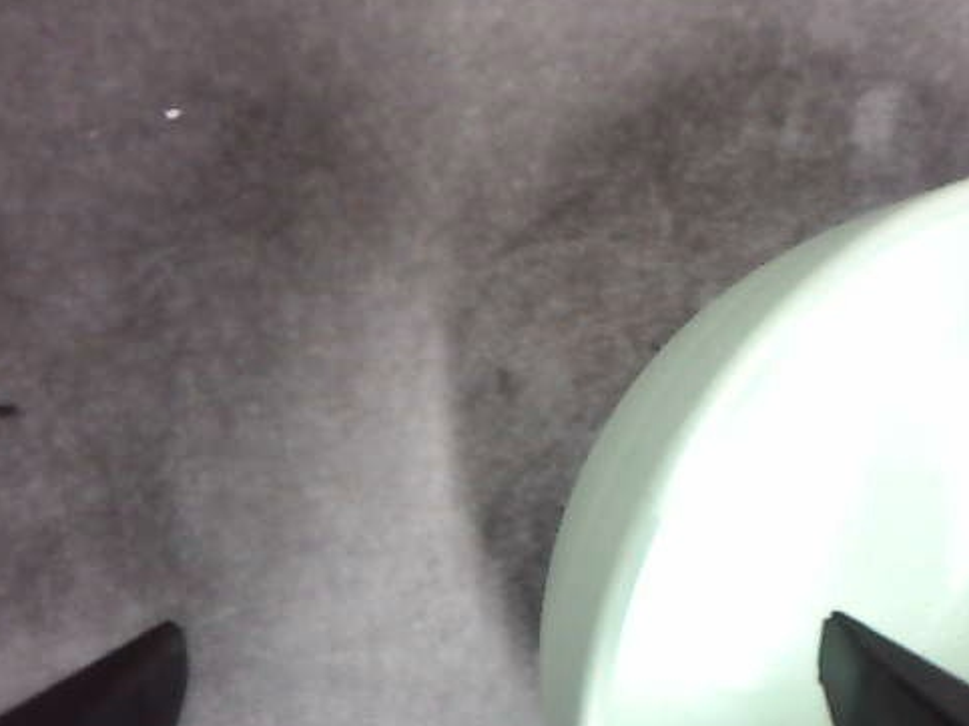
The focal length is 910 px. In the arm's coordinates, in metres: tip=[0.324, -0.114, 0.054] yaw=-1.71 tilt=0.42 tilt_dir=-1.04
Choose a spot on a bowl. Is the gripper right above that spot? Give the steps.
Bowl: at (885, 434)
Spot straight below the gripper: (514, 642)
Error right in the picture ≈ 0.086 m
Error up in the picture ≈ 0.022 m
Picture right, in the arm's axes = (cos(yaw), sin(yaw)) = (cos(-1.71), sin(-1.71)) = (-0.139, -0.990)
Picture up, in the arm's axes = (-sin(yaw), cos(yaw)) = (0.990, -0.139)
Move = error right × picture right + error up × picture up = 0.086 × (-0.139, -0.990) + 0.022 × (0.990, -0.139) = (0.010, -0.088) m
Goal = tip + move = (0.324, -0.114) + (0.010, -0.088) = (0.334, -0.202) m
Length of the move = √(0.010² + (-0.088)²) = 0.089 m
Lined up (within 0.02 m)? 0.089 ≥ 0.02, so no
